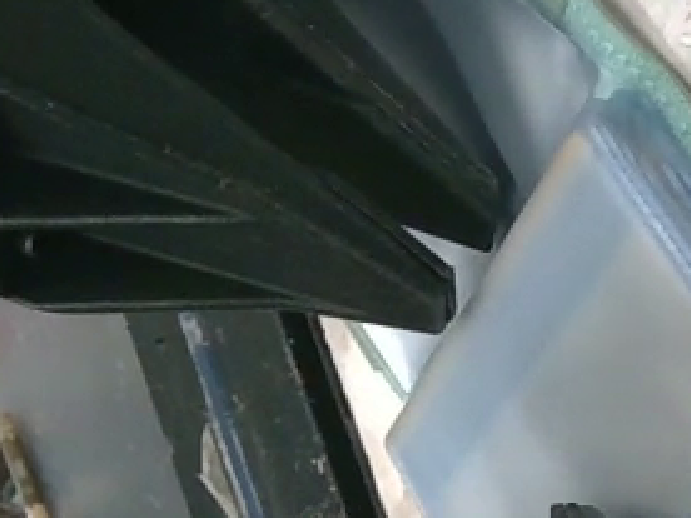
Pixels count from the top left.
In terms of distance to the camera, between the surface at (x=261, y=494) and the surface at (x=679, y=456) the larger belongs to the surface at (x=261, y=494).
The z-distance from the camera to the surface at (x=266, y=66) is 16.9 cm.
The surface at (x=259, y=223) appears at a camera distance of 15.4 cm.
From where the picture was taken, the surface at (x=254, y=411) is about 31.1 cm away.
